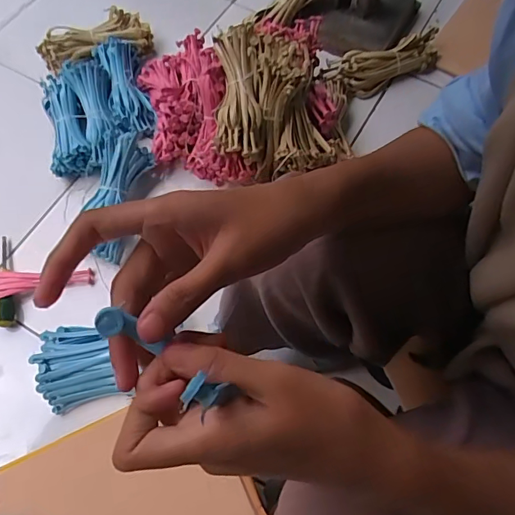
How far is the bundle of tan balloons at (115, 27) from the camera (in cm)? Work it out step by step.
Edges: (36, 50), (150, 26)
Physical size ≈ 23.5 cm
Size in pixels = sqrt((150 - 36)^2 + (50 - 26)^2) = 116 px
Focal length ≈ 450 px
Distance from the camera = focal length * physical size / size in pixels = 450 * 23.5 / 116 = 91.2 cm
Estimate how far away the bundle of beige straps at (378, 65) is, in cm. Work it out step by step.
Edges: (319, 75), (434, 41)
Physical size ≈ 23.7 cm
Size in pixels = sqrt((434 - 319)^2 + (75 - 41)^2) = 120 px
Distance from the camera = focal length * physical size / size in pixels = 450 * 23.7 / 120 = 88.9 cm
